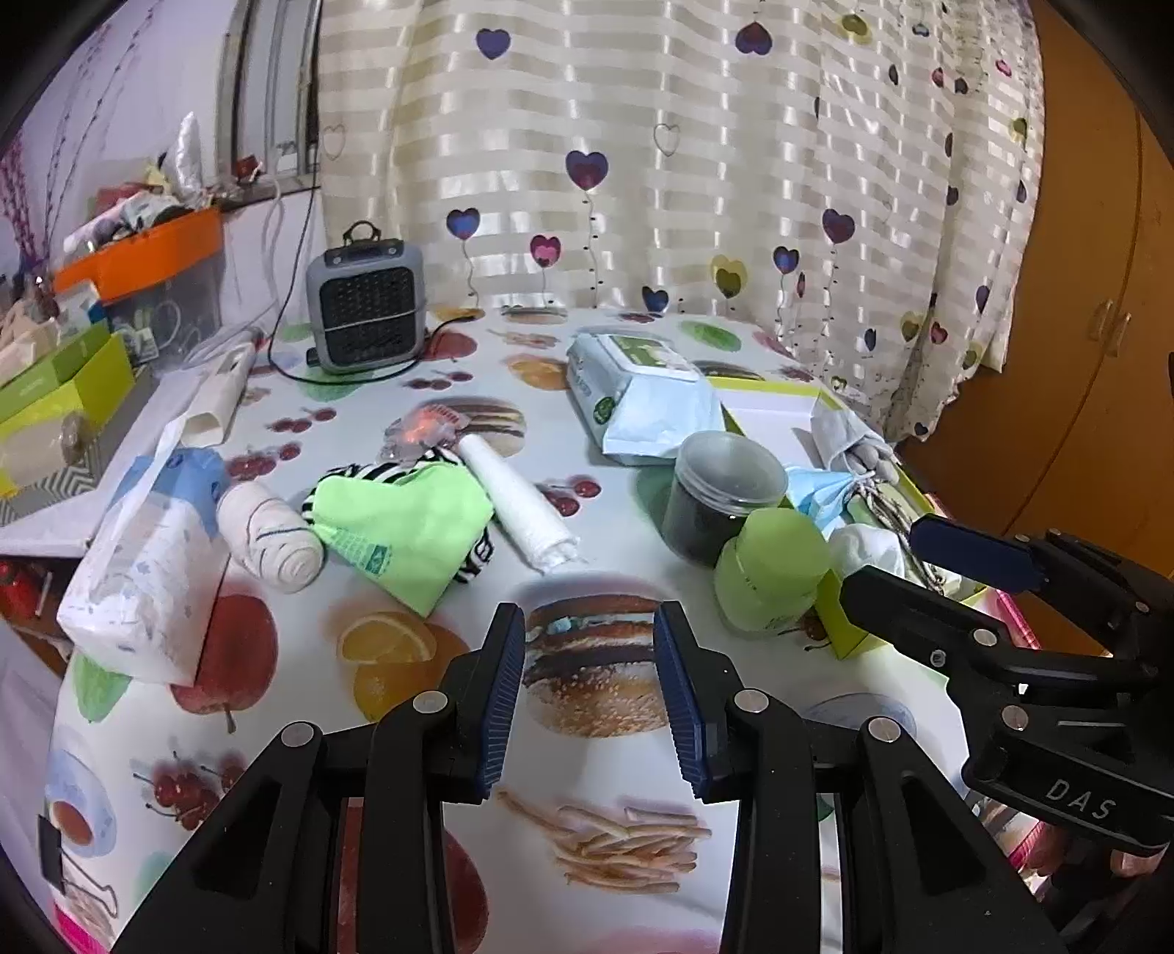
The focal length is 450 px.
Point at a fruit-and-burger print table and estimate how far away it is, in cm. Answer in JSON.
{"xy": [411, 660], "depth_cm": 20.6}
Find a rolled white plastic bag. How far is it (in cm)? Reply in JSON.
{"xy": [517, 503], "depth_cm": 25.5}
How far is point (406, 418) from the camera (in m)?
0.31
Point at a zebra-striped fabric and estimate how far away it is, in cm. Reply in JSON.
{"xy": [480, 547], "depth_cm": 25.5}
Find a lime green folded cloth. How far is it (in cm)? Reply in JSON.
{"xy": [411, 528], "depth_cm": 24.4}
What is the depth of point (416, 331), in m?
0.42
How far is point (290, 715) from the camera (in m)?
0.17
